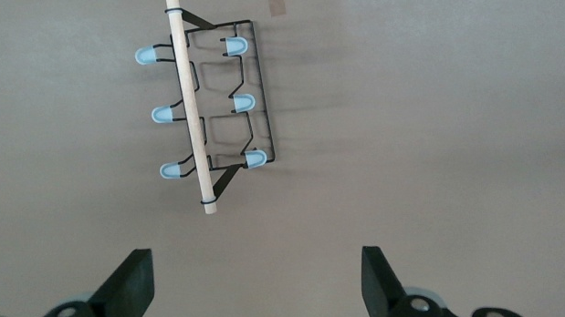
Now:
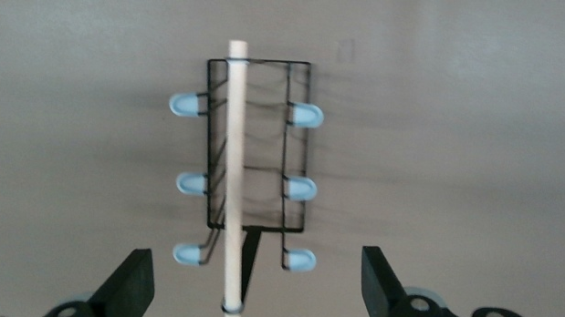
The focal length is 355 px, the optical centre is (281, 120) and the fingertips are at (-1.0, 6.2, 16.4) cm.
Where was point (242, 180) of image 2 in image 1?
[196, 100]
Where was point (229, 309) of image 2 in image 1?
[206, 201]
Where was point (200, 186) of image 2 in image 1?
[169, 114]
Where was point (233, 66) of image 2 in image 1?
[170, 15]
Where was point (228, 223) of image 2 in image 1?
[191, 134]
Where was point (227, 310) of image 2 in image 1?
[205, 202]
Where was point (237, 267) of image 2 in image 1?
[204, 166]
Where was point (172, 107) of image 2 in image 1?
[137, 59]
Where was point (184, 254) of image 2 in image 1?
[168, 171]
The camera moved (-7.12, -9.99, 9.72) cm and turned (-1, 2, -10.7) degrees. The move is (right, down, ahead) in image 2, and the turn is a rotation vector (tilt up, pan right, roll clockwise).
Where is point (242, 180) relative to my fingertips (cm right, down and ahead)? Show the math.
Same point in image 1: (196, 100)
Lens distortion: small
With the camera's turn undone = (196, 100) rotated by (1, -2, 10.7) degrees = (189, 77)
Disparity in y = 77 - 180 = -103 px
Pixels from centre = 77 - 120 = -43 px
Depth = (focal length * move down - pixels from centre * move ahead) / disparity = (355 * (-9.99) - (-43) * 9.72) / (-103) = (-3546.45 - (-417.96)) / (-103) = -3128.49 / (-103) = 30.4 cm
Right of the camera = (x - centre x) * depth / focal length = (242 - 281) * 30.4 / 355 = -3.3 cm
Down from the camera = (y - centre y) * depth / focal length = (180 - 120) * 30.4 / 355 = 5.1 cm
From the fingertips = (right, down, depth) - fingertips = (-3.3, 5.1, 30.4) - (-1.0, 6.2, 16.4) = (-2.3, -1.1, 14.0) cm
Between the fingers? no
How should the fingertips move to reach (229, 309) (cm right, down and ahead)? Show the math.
Same point in image 1: (206, 201)
Lens distortion: small
With the camera's turn undone = (206, 201) rotated by (1, -2, 10.7) degrees = (180, 179)
Disparity in y = 179 - 309 = -130 px
Pixels from centre = 179 - 120 = 59 px
Depth = (focal length * move down - pixels from centre * move ahead) / disparity = (355 * (-9.99) - 59 * 9.72) / (-130) = (-3546.45 - 573.48) / (-130) = -4119.93 / (-130) = 31.7 cm
Right of the camera ≈ -4.7 cm
Down from the camera ≈ 17.1 cm
From the fingertips = (right, down, depth) - fingertips = (-4.7, 17.1, 31.7) - (-1.0, 6.2, 16.4) = (-3.7, 10.9, 15.3) cm
Between the fingers? no
